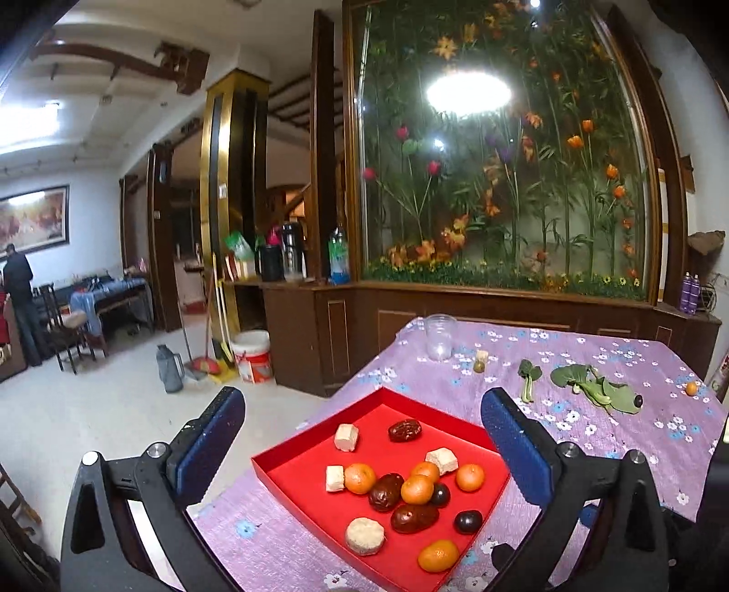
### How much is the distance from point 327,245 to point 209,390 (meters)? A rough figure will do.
Straight line: 1.36 meters.

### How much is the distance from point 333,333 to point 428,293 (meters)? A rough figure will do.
Straight line: 0.62 meters.

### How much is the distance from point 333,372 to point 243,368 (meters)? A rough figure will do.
Straight line: 0.70 meters.

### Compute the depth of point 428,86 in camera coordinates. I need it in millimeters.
1221 millimeters.

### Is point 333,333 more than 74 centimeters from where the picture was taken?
yep

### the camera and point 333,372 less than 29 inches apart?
nope

